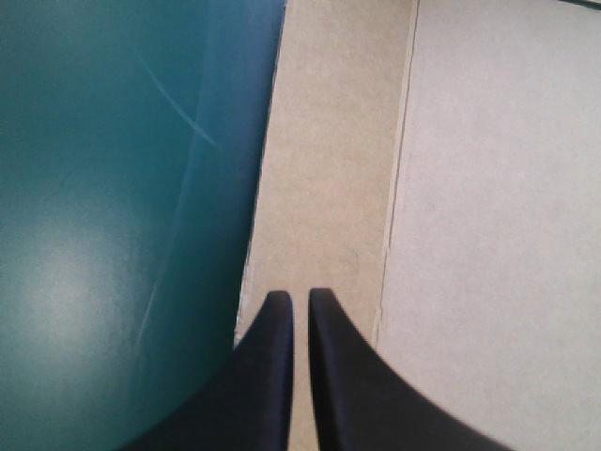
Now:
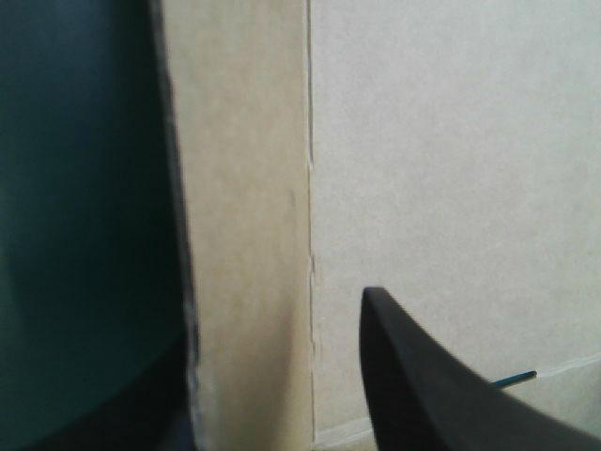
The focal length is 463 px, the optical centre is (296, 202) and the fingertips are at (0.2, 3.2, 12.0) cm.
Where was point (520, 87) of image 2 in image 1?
[548, 230]
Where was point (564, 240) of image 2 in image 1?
[593, 357]
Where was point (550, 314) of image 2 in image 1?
[580, 419]
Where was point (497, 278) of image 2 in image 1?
[528, 371]
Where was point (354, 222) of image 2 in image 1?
[413, 294]
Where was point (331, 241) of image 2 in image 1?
[396, 302]
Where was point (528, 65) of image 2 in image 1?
[555, 216]
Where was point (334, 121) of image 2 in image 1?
[407, 226]
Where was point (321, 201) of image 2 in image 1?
[392, 274]
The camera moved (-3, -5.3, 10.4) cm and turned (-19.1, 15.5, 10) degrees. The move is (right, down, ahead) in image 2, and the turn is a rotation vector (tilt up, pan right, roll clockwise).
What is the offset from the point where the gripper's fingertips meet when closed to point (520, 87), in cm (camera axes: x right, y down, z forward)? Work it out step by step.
Same point in image 1: (548, 230)
Lens distortion: small
Without the rotation = (548, 230) rotated by (19.1, -15.5, -10) degrees = (399, 45)
Shift in x = 399 - 520 = -121 px
Pixels from centre = 399 - 296 = 103 px
Depth = (focal length × move right - pixels from centre × move ahead) / shift = (463 × (-3) - 103 × 10.4) / (-121) = (-1389 - 1071.2) / (-121) = -2460.2 / (-121) = 20.3 cm
Right of the camera = (x - centre x) × depth / focal length = (520 - 296) × 20.3 / 463 = 9.8 cm
Down from the camera = (y - centre y) × depth / focal length = (87 - 202) × 20.3 / 463 = -5.0 cm
Offset = (right, down, depth) - fingertips = (9.8, -5.0, 20.3) - (0.2, 3.2, 12.0) = (9.6, -8.2, 8.3) cm
If I closed now, would that point be between the fingertips? no
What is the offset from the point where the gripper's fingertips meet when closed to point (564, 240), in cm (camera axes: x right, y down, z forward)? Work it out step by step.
Same point in image 1: (593, 357)
Lens distortion: small
Without the rotation = (593, 357) rotated by (19.1, -15.5, -10) degrees = (438, 153)
Shift in x = 438 - 564 = -126 px
Pixels from centre = 438 - 296 = 142 px
Depth = (focal length × move right - pixels from centre × move ahead) / shift = (463 × (-3) - 142 × 10.4) / (-126) = (-1389 - 1476.8) / (-126) = -2865.8 / (-126) = 22.7 cm
Right of the camera ≈ 12.9 cm
Down from the camera ≈ 1.8 cm
Offset = (right, down, depth) - fingertips = (12.9, 1.8, 22.7) - (0.2, 3.2, 12.0) = (12.7, -1.4, 10.7) cm
If I closed now, would that point be between the fingertips? no
